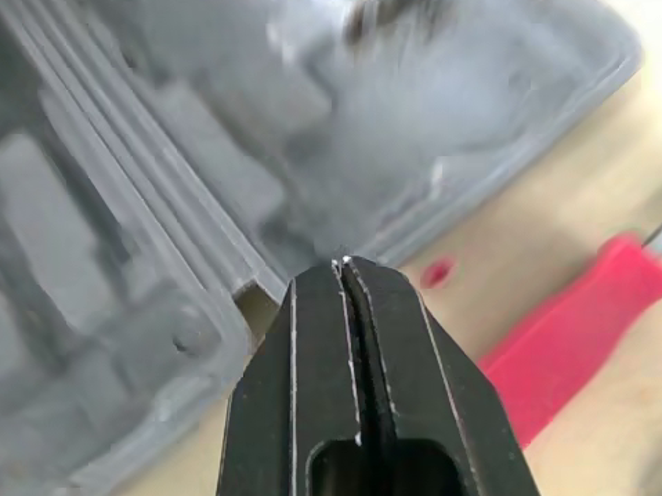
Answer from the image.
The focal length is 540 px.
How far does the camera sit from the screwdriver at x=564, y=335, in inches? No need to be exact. about 5 inches
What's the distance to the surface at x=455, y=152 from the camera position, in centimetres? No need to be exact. about 16 centimetres
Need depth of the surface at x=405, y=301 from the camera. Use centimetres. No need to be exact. about 8 centimetres
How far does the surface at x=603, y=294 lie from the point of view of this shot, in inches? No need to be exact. about 5 inches
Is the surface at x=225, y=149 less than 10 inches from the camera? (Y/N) Y
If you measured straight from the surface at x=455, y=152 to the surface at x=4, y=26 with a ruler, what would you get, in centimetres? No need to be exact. about 16 centimetres
